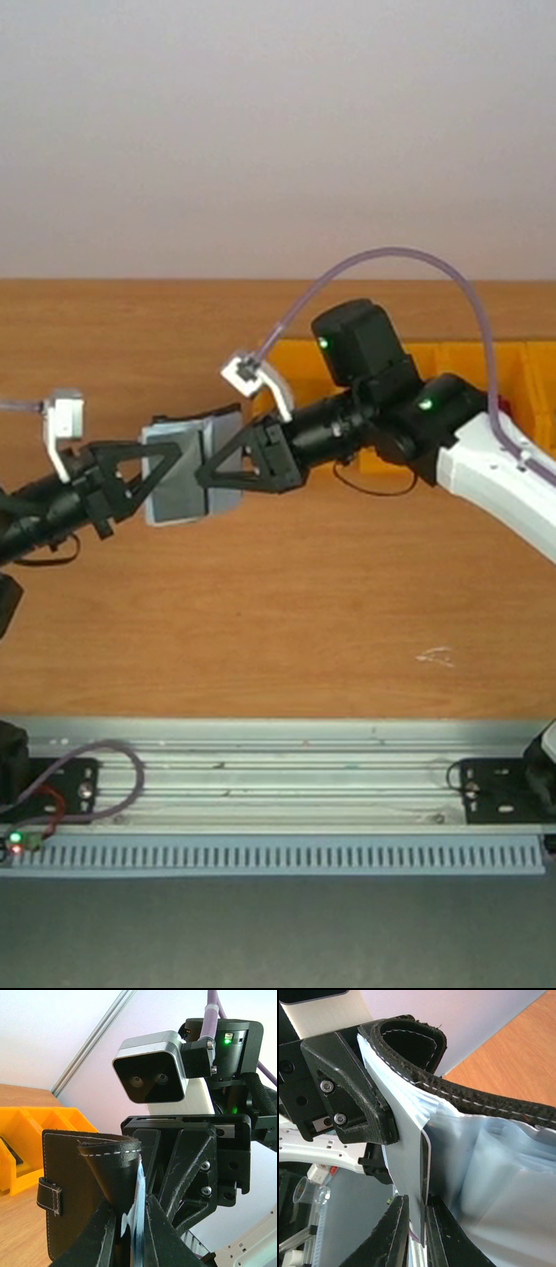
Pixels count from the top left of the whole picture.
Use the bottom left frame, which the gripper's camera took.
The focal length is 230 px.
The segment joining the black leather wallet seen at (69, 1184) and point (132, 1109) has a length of 0.727m.
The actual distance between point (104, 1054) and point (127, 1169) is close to 0.840m.
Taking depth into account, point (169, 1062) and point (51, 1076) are 0.810m apart.
